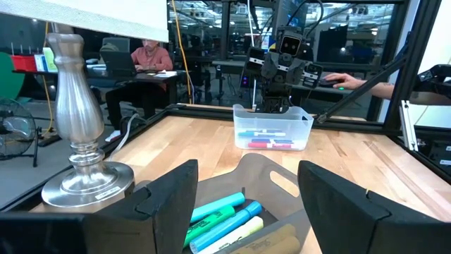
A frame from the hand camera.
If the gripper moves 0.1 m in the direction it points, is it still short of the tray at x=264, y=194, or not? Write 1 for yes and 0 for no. 1
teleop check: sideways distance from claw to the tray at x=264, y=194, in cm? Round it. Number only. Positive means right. +5
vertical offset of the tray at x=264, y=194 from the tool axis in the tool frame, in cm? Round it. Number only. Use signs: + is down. +16
